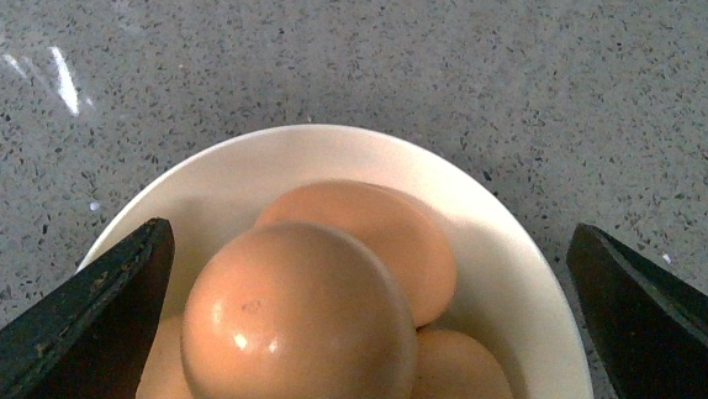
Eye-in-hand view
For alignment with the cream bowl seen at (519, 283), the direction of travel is right.
